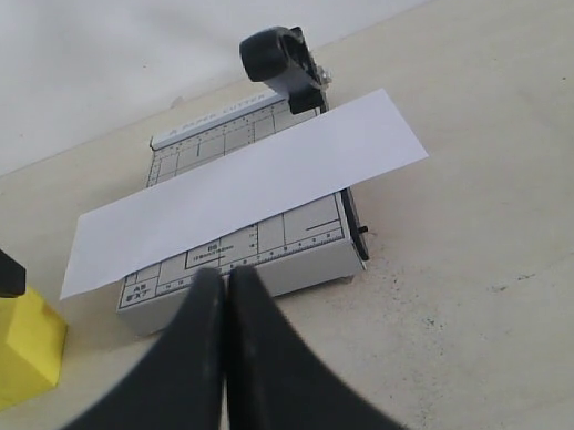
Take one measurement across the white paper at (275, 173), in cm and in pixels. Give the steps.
True size ≈ 30.0 cm
Opposite edges: (71, 256), (404, 122)
Size in the image = √((404 − 71)² + (256 − 122)²) = 359 px
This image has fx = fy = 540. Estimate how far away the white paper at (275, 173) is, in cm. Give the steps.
Distance = focal length × true size ÷ size in the image = 540 × 30.0 ÷ 359 = 45.1 cm
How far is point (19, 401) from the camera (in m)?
0.43
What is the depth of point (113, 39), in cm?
67.8
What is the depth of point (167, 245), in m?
0.43
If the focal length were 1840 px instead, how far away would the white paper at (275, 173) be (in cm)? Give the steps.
Distance = focal length × true size ÷ size in the image = 1840 × 30.0 ÷ 359 = 153.8 cm
